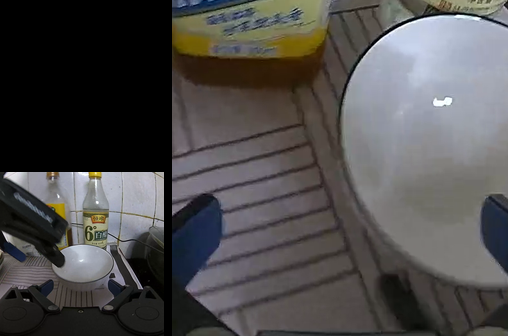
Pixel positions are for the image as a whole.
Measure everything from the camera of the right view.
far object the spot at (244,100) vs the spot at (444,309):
spot at (244,100)
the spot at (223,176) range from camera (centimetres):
19.8
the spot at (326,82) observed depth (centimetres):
22.7
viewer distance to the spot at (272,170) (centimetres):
20.3
